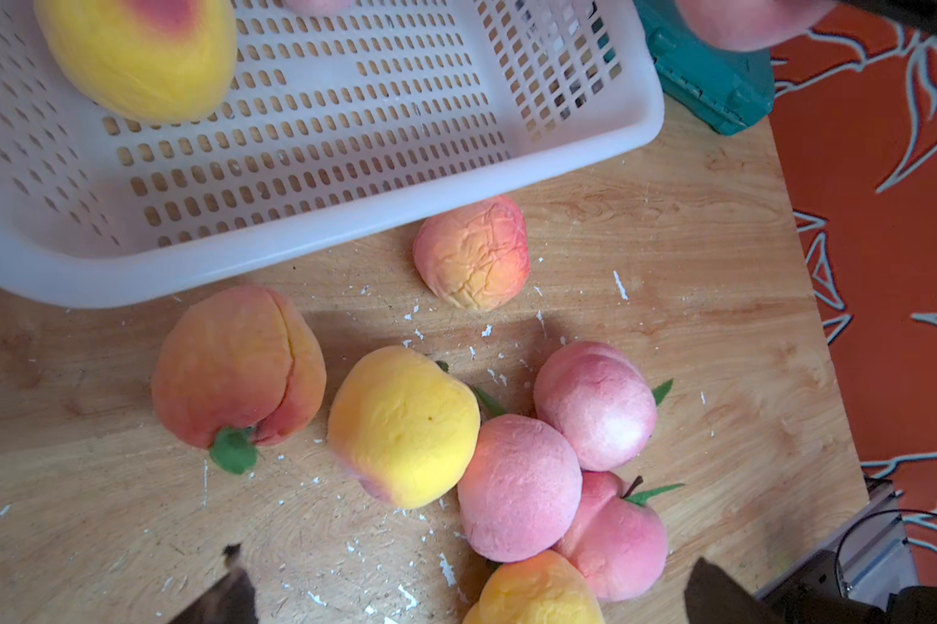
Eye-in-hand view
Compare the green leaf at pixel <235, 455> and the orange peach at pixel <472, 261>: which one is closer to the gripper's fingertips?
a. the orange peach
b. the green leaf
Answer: b.
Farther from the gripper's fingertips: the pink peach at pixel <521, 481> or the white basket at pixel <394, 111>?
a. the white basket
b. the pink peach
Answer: a.
